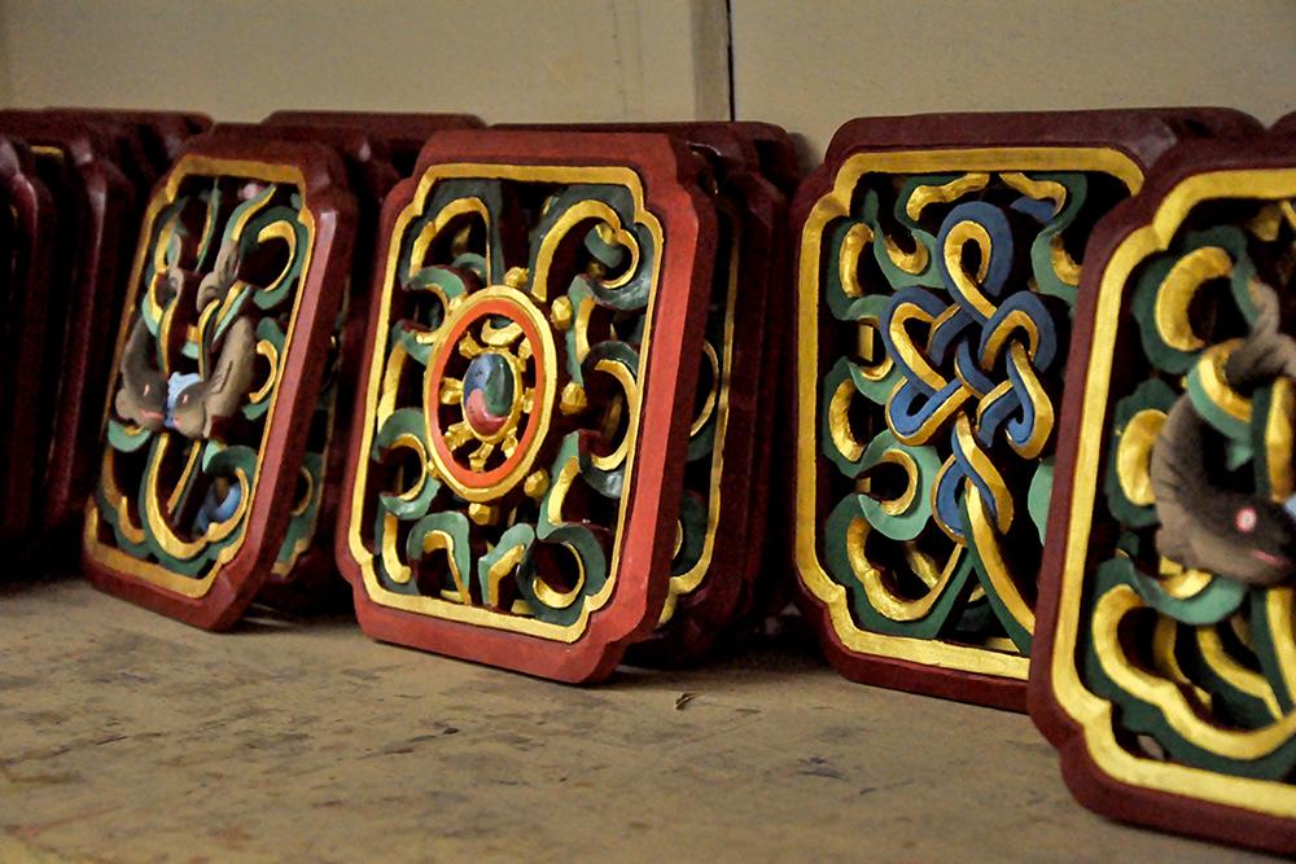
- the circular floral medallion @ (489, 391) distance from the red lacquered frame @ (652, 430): 0.1 m
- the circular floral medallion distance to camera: 1.3 m
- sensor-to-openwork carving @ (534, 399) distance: 1.3 m
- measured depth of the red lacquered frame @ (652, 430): 1.2 m
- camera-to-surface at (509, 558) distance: 1.3 m
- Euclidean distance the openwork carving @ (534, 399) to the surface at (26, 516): 0.4 m
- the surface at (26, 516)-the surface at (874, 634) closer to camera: the surface at (874, 634)
